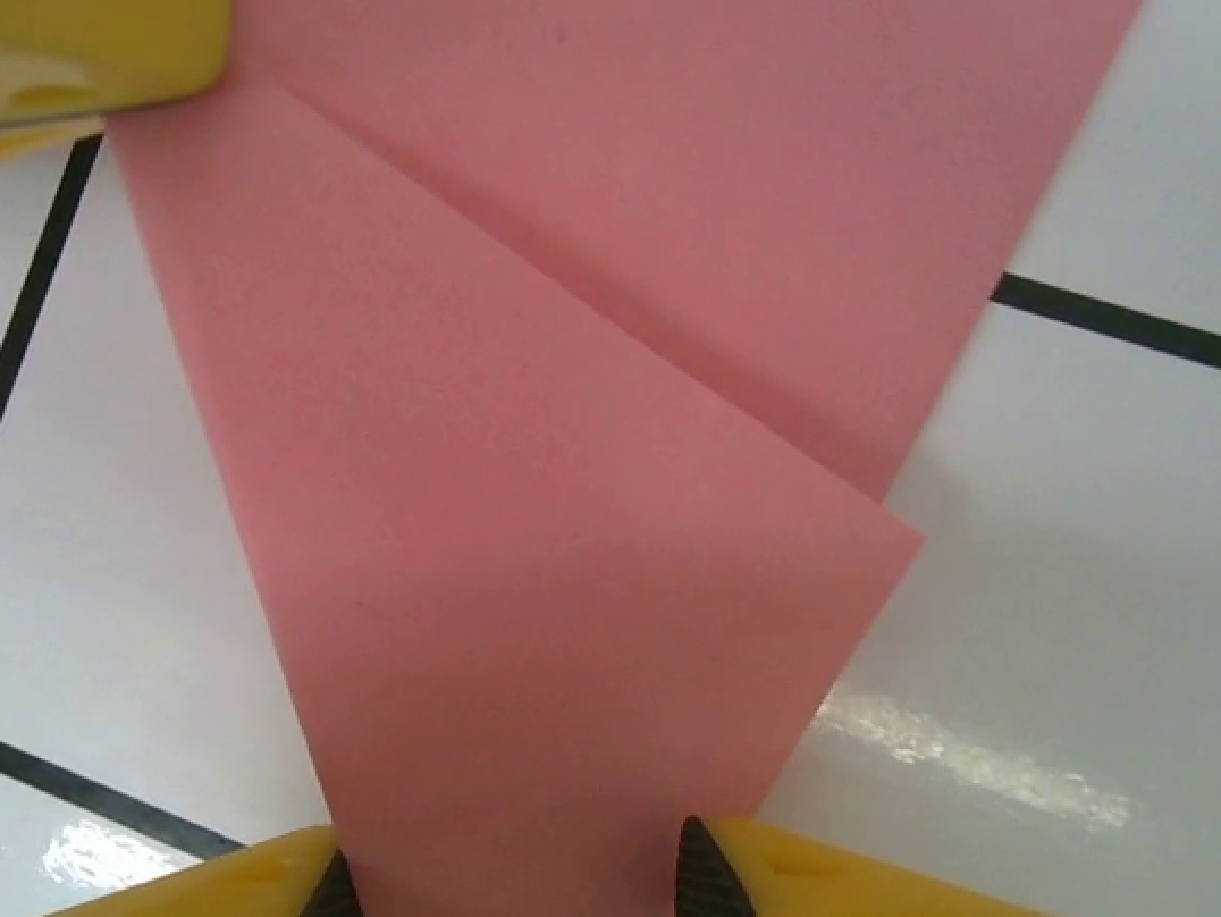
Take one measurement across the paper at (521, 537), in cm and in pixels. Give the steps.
Real size ≈ 6.6 cm
Endpoints: (270, 619), (795, 449)
Apparent size = √((795 − 270)² + (619 − 449)²) = 552 px
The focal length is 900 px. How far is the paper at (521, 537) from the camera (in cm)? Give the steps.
Distance from the camera = focal length × real size / apparent size = 900 × 6.6 / 552 = 10.8 cm
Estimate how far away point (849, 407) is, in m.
0.109
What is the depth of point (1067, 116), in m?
0.108
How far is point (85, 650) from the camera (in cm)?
12.1
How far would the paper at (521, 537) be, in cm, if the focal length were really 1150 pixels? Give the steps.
Distance from the camera = focal length × real size / apparent size = 1150 × 6.6 / 552 = 13.8 cm
